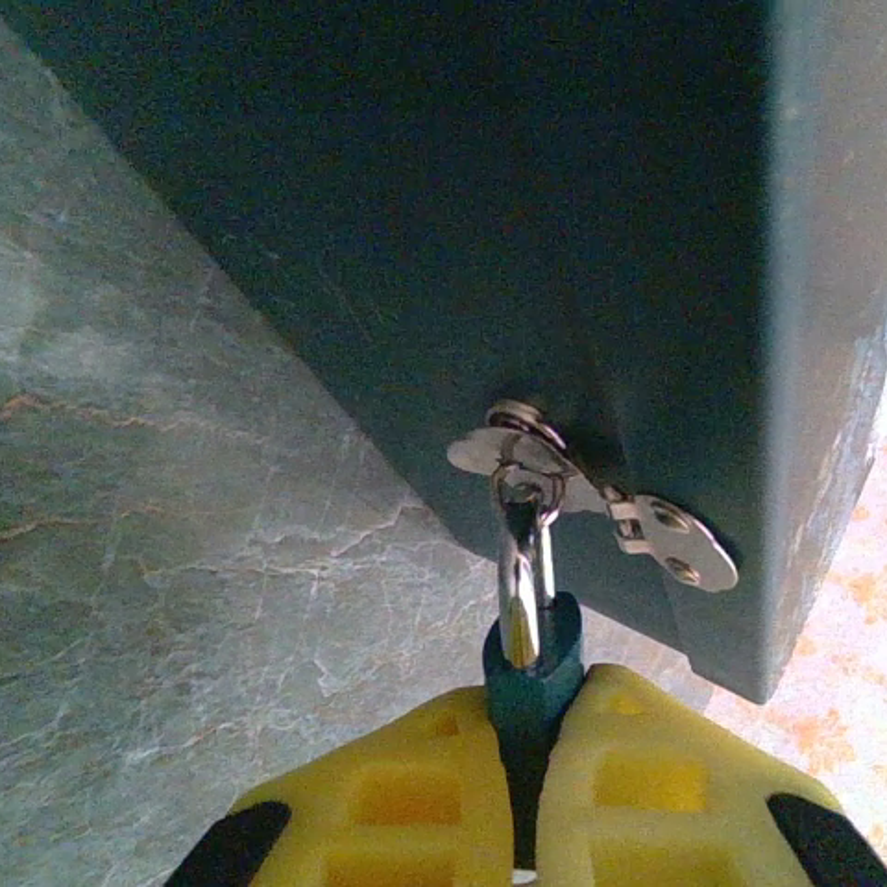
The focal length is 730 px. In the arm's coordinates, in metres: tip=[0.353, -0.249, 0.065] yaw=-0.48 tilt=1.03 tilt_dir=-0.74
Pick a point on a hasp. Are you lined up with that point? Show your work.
Hasp: at (649, 529)
Where the gripper would land if lowered vertically: (252, 557)
Error right in the image ≈ 0.017 m
Error up in the image ≈ 0.022 m
Image right, in the arm's axes = (cos(yaw), sin(yaw)) = (cos(-0.48), sin(-0.48)) = (0.887, -0.462)
Image up, in the arm's axes = (-sin(yaw), cos(yaw)) = (0.462, 0.887)
Move = error right × image right + error up × image up = 0.017 × (0.887, -0.462) + 0.022 × (0.462, 0.887) = (0.025, 0.012) m
New position = tip + move = (0.353, -0.249) + (0.025, 0.012) = (0.378, -0.237) m
Length of the move = √(0.025² + 0.012²) = 0.028 m
Lined up (within 0.02 m)? 0.028 ≥ 0.02, so no
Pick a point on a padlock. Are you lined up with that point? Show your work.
Padlock: at (533, 671)
Where the gripper would land if lowered vertically: (252, 557)
Error right in the image ≈ -0.005 m (measured parallel to the ground, though from here the point appears right of the landing spot)
Error up in the image ≈ 0.018 m (measured parallel to the ground, though from here the point appears below the landing spot)
Image right, in the arm's axes = (cos(yaw), sin(yaw)) = (cos(-0.48), sin(-0.48)) = (0.887, -0.462)
Image up, in the arm's axes = (-sin(yaw), cos(yaw)) = (0.462, 0.887)
Move = error right × image right + error up × image up = -0.005 × (0.887, -0.462) + 0.018 × (0.462, 0.887) = (0.004, 0.018) m
New position = tip + move = (0.353, -0.249) + (0.004, 0.018) = (0.357, -0.231) m
Length of the move = √(0.004² + 0.018²) = 0.018 m
Lined up (within 0.02 m)? 0.018 < 0.02, so yes
